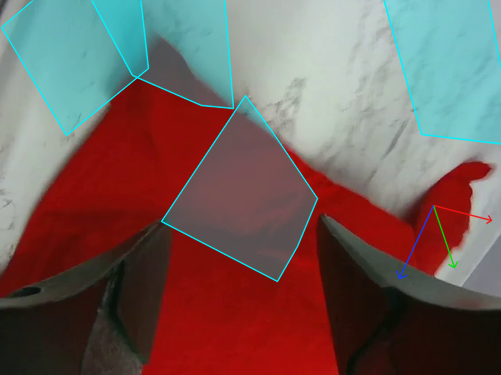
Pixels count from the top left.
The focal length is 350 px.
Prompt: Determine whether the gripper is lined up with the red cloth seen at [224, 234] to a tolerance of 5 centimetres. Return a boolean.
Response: False

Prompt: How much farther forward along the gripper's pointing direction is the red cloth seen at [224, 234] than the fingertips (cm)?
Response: 7 centimetres

